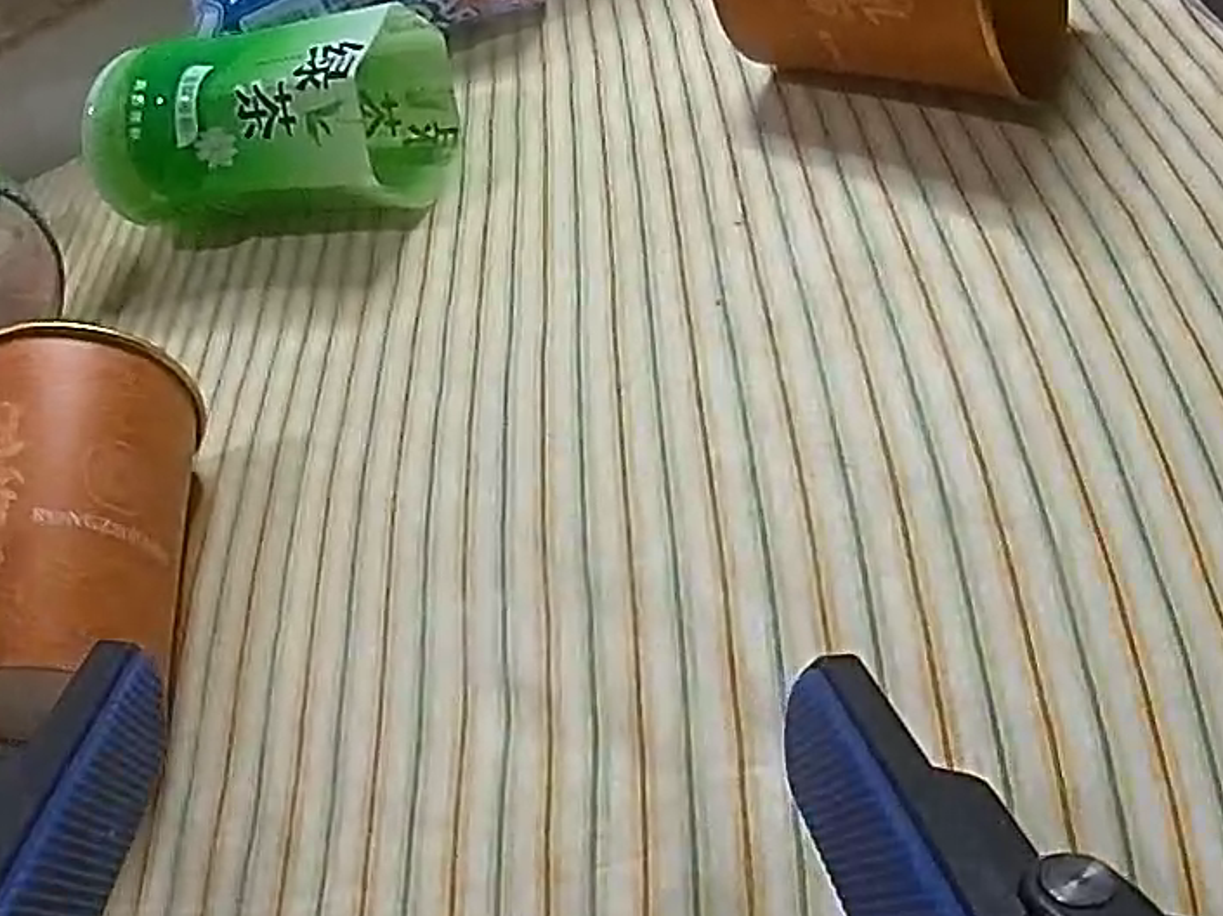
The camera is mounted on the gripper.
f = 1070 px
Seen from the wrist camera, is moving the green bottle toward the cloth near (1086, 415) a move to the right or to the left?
Right
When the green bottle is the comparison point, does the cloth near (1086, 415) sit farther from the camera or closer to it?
Closer
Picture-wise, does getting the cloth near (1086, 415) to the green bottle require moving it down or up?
Up
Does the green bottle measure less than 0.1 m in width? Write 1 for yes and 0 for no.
1
